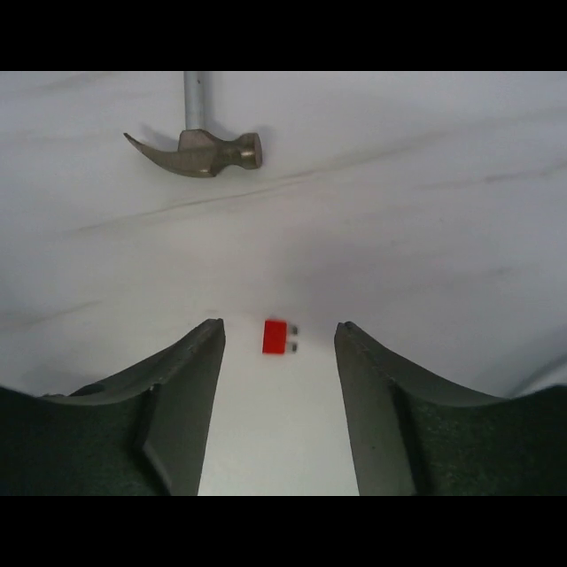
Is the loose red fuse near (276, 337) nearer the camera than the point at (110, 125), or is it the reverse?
The loose red fuse near (276, 337)
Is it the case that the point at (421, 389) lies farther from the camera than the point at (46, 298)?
No
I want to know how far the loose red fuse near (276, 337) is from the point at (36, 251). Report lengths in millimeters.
166mm
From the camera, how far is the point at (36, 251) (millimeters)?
222mm
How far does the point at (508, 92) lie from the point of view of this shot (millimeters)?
196mm
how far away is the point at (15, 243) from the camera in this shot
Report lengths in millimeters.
225mm
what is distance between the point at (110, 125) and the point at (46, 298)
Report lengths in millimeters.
119mm
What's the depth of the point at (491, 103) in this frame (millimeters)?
197mm
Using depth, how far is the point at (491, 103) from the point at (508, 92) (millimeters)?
11mm
